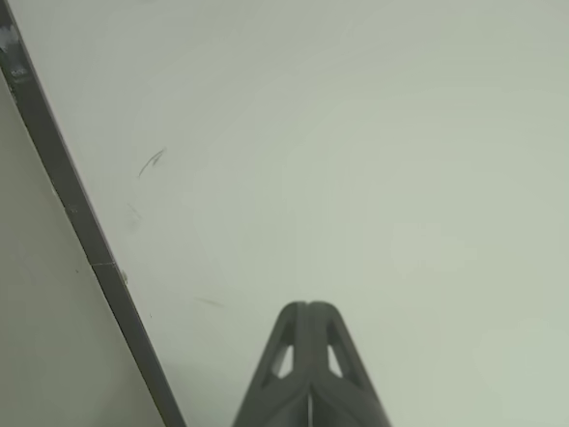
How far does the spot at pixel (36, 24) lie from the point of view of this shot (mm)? 663 millimeters
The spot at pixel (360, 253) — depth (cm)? 73.2 centimeters
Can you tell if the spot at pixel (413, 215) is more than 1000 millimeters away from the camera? Nope
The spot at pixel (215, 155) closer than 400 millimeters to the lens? Nope
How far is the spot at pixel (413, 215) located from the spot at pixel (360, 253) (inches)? 4.0 inches
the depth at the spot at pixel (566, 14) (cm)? 56.4 centimeters
